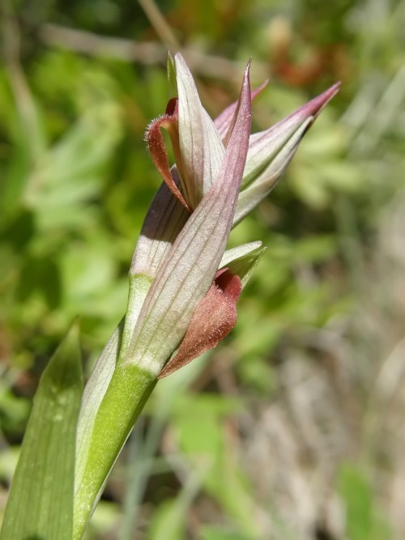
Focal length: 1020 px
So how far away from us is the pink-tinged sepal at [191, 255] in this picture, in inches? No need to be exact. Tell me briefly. Close to 4 in.
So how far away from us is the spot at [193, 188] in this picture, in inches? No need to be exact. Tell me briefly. Close to 5 in.
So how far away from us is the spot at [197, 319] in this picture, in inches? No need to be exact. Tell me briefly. Close to 5 in.
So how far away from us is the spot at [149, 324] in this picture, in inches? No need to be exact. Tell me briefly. Close to 5 in.
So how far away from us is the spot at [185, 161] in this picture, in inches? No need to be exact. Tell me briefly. Close to 4 in.
